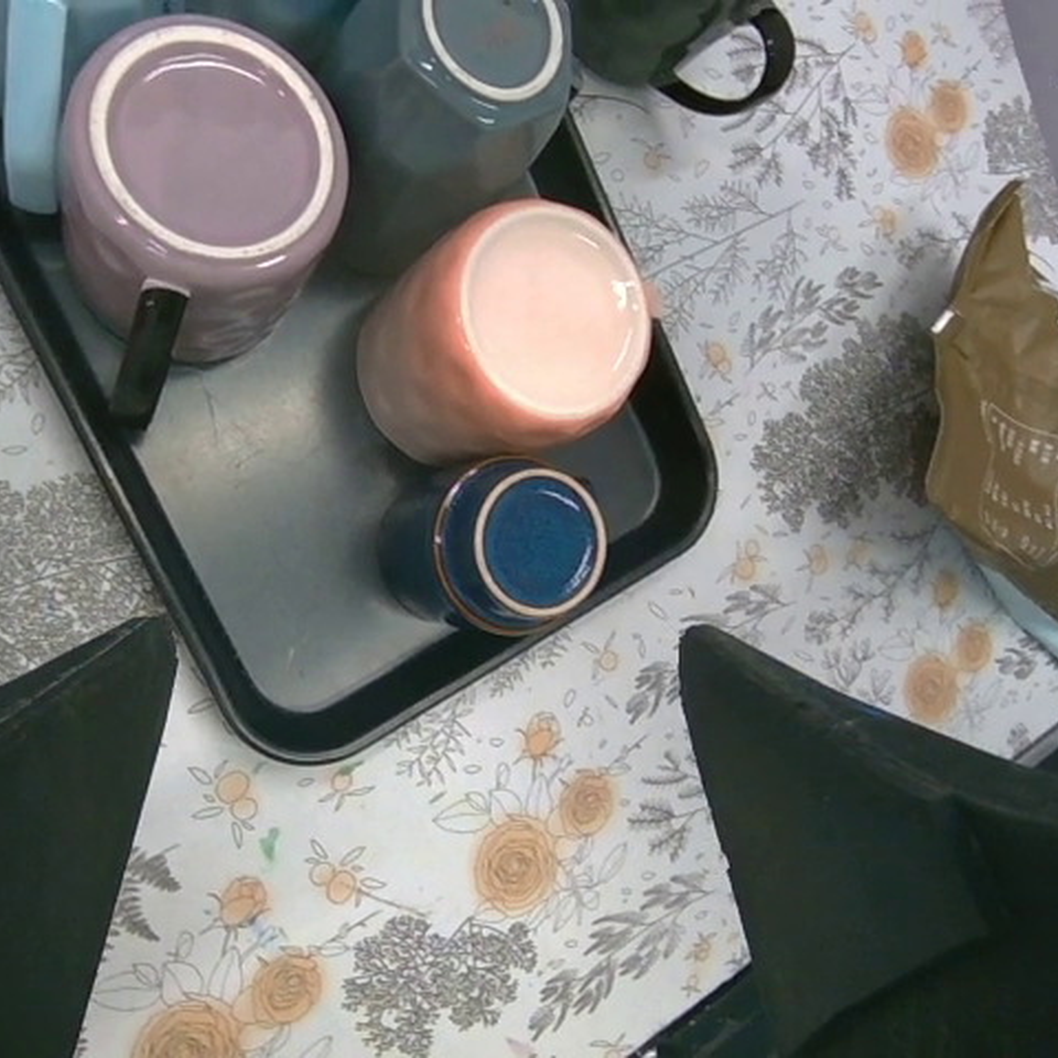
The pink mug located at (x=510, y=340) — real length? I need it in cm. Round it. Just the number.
11
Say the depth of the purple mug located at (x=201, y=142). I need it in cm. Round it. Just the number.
25
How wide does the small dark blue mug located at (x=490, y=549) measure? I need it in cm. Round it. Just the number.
6
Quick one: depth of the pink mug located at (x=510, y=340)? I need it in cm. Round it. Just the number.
28
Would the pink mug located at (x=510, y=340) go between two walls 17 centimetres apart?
yep
